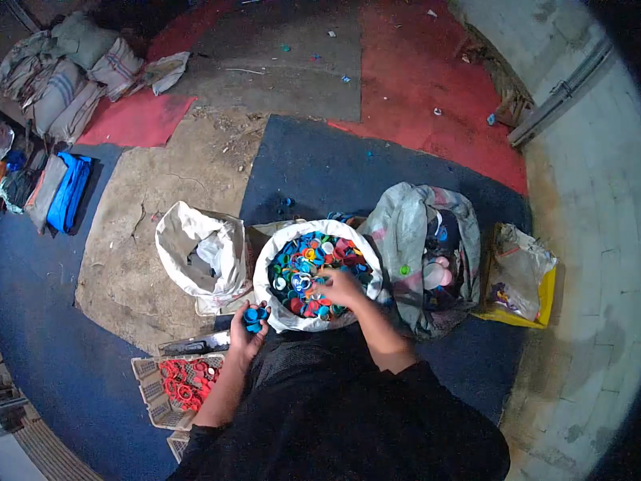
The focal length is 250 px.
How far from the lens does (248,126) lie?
1.559m

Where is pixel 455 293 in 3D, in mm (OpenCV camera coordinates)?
(512, 194, 809)

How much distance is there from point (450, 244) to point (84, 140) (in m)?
2.872

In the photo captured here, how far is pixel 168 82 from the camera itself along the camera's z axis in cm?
148.1

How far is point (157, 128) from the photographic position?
57.65 inches

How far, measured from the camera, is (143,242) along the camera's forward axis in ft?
4.540

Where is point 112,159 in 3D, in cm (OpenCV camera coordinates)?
(-161.8, -65.6, 134.1)

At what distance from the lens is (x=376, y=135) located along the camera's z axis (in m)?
1.657

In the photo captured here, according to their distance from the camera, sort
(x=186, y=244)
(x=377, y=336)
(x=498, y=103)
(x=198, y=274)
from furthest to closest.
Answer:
1. (x=498, y=103)
2. (x=186, y=244)
3. (x=198, y=274)
4. (x=377, y=336)

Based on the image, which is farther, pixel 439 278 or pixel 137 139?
pixel 137 139

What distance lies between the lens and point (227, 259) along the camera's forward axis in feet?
2.288

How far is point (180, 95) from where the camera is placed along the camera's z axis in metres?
1.551

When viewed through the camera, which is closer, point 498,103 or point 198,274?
point 198,274

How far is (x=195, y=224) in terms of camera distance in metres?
0.729

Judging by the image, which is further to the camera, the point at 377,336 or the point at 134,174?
the point at 134,174

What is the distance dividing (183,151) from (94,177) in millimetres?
859

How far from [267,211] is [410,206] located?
93.6 cm

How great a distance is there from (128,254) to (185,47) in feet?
6.808

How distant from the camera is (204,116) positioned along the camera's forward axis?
1536 millimetres

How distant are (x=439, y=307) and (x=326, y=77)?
1.897m

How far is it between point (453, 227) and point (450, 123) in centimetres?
146.3

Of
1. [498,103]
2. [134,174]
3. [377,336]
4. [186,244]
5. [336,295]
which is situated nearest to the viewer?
[377,336]

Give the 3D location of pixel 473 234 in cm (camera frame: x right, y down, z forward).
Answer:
(61.1, -2.4, 84.2)
